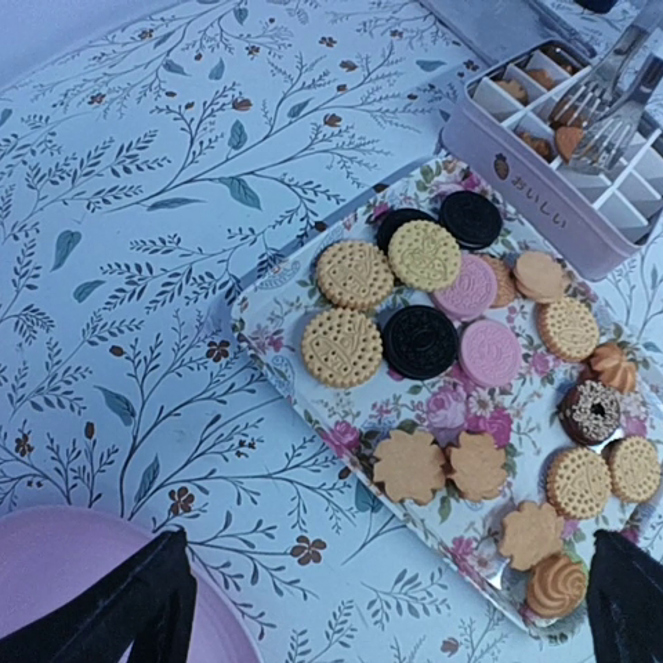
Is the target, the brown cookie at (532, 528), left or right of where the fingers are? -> Right
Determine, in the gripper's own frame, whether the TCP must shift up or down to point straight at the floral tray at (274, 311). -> Down
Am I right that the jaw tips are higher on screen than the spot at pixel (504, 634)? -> Yes
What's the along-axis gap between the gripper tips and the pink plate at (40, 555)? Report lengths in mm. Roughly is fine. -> 52 millimetres
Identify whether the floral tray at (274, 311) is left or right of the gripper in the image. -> Left
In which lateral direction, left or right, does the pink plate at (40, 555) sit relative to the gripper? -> Left
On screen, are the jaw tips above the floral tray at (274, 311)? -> No
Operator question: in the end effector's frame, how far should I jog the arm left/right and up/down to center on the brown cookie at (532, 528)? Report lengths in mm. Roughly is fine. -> 85 millimetres right; 131 millimetres down
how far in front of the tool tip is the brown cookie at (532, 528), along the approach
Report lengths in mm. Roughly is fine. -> 116 millimetres
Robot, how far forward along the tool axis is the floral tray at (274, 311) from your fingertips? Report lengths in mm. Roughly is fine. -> 193 millimetres
